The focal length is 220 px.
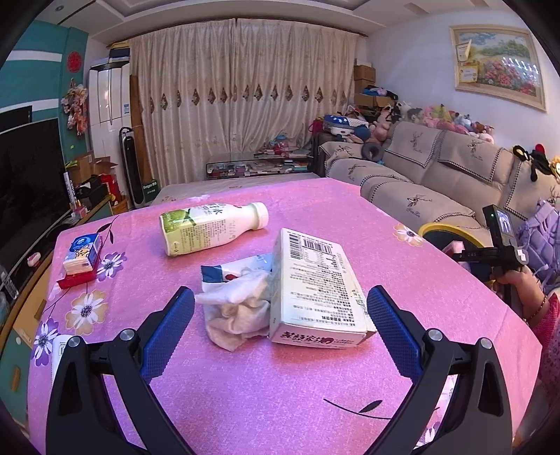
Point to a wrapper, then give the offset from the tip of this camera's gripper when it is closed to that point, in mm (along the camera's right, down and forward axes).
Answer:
(238, 311), offset (-31, 29, 28)

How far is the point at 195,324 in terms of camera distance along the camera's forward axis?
0.181m

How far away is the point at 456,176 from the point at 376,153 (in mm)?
992

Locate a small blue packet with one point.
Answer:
(82, 254)

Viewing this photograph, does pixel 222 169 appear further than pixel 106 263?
Yes

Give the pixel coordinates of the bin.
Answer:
(441, 229)

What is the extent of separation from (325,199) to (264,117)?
2.556m

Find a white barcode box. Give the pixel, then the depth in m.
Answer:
(315, 280), 0.178 m

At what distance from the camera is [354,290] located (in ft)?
0.601

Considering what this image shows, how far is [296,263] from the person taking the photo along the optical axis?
0.623 feet

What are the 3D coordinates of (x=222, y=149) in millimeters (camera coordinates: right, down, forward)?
(-744, -1077, 2657)

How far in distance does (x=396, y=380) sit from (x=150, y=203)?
8.529 ft

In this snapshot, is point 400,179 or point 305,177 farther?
point 305,177

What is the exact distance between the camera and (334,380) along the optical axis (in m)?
0.137

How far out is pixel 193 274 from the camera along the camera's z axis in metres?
0.243

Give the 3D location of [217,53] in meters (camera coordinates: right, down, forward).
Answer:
(-0.760, -2.214, 1.929)

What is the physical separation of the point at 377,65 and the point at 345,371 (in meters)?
3.363

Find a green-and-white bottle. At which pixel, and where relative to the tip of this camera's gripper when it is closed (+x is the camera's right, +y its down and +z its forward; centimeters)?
(210,227), offset (-8.5, -3.9, 13.2)

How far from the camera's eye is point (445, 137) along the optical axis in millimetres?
1294

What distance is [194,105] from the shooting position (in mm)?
2229

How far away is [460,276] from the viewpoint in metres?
0.227
